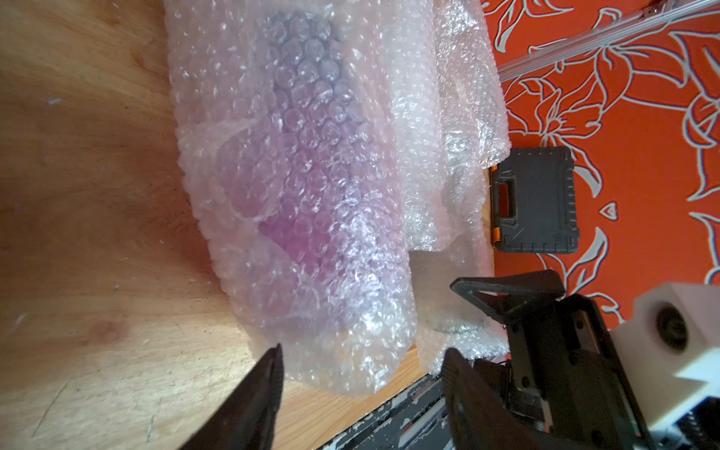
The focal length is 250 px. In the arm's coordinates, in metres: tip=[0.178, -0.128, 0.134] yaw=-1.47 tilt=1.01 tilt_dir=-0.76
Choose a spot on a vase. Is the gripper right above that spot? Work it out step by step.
Vase: at (296, 218)
Going straight down, the gripper lands at: (230, 312)
Error right in the picture ≈ -0.009 m, ignoring height (the point only appears right of the landing spot because of the viewpoint)
Error up in the picture ≈ 0.052 m
Picture right, in the arm's axes = (cos(yaw), sin(yaw)) = (cos(-1.47), sin(-1.47)) = (0.101, -0.995)
Picture up, in the arm's axes = (-sin(yaw), cos(yaw)) = (0.995, 0.101)
Move = error right · picture right + error up · picture up = -0.009 · (0.101, -0.995) + 0.052 · (0.995, 0.101) = (0.051, 0.014) m
Target = tip + move = (0.178, -0.128) + (0.051, 0.014) = (0.229, -0.114) m
Distance to move = √(0.051² + 0.014²) = 0.053 m
Lined up (within 0.02 m)? 0.053 ≥ 0.02, so no
